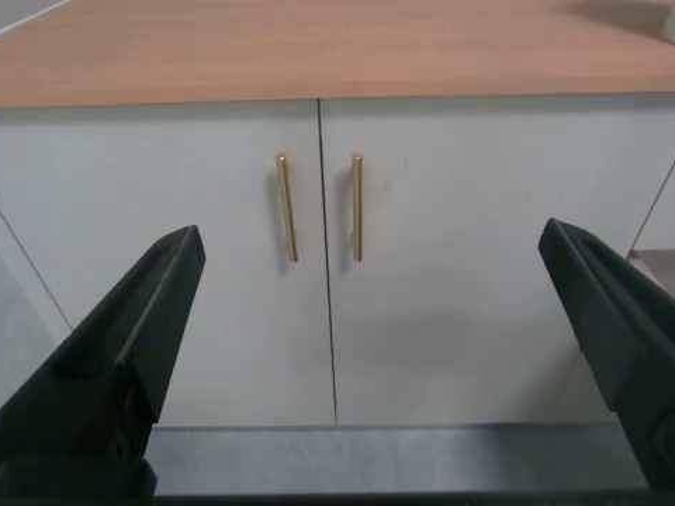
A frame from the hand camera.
true distance the spot at (183, 456) to the spot at (373, 173):
71.0 cm
true distance the spot at (356, 352) to the spot at (613, 56):
48.5 cm
true distance the spot at (319, 182) to the spot at (287, 115):
8.1 cm
the spot at (613, 56) depth from viewpoint:
45.3 cm
the spot at (373, 173) depth:
48.9 cm
the spot at (429, 231) depth:
54.1 cm
less depth (the spot at (319, 182) vs the spot at (356, 352)):
the spot at (319, 182)
nearest pick (the spot at (183, 456), the spot at (287, 115)):
the spot at (287, 115)
